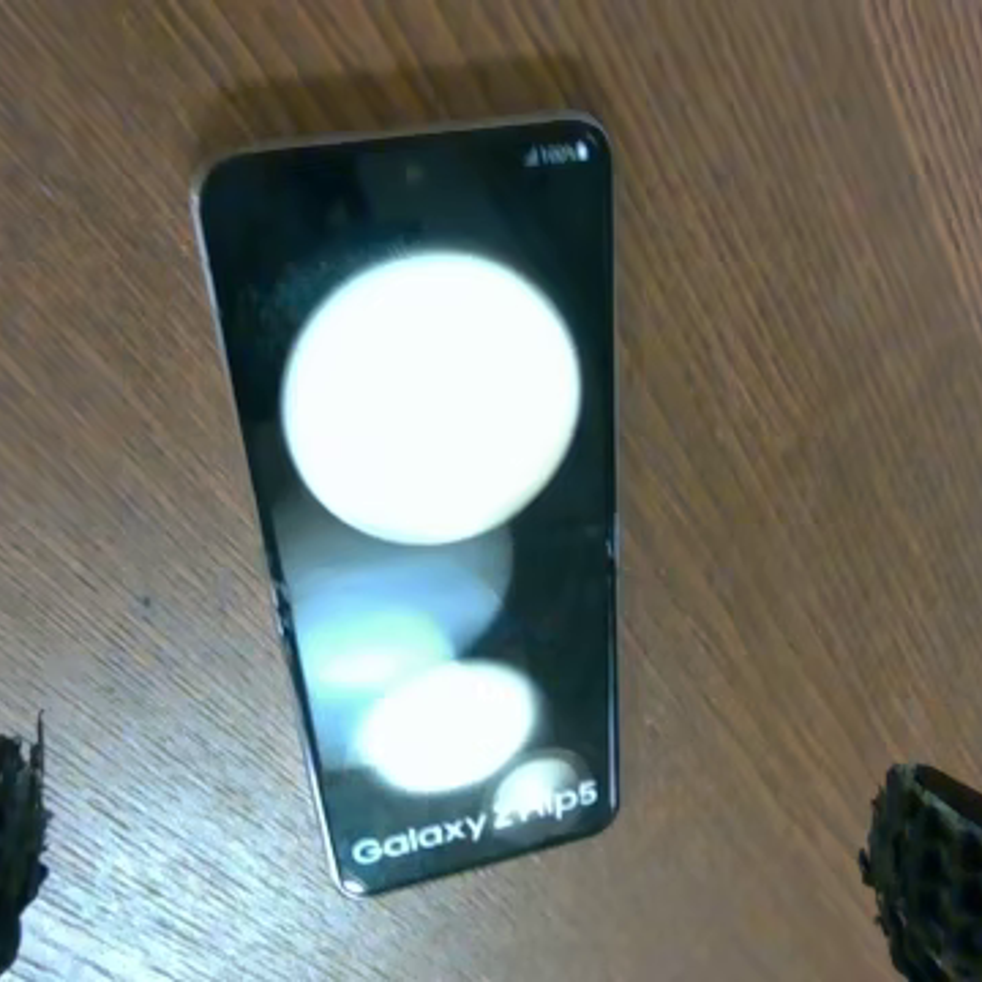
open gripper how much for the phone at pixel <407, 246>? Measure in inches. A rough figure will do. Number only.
3

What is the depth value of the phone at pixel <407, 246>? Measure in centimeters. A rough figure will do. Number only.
15

